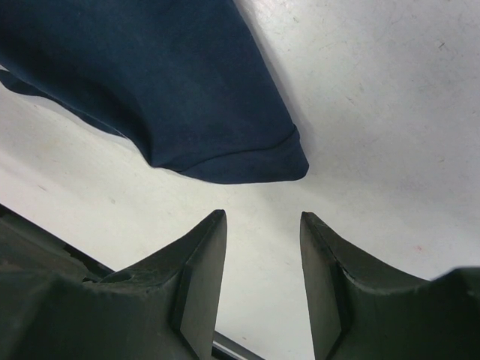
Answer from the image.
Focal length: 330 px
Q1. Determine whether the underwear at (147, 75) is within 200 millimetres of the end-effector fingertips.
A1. Yes.

